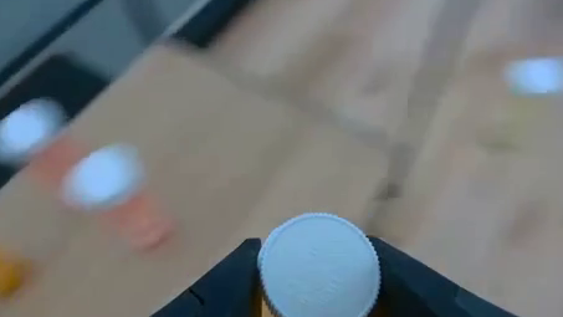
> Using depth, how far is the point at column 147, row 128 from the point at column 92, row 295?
10.7 cm
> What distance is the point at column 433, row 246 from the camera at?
25.1 cm
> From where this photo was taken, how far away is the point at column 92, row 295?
20.3 cm
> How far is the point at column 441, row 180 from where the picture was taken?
27.5 cm
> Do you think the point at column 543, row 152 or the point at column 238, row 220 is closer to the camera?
the point at column 238, row 220
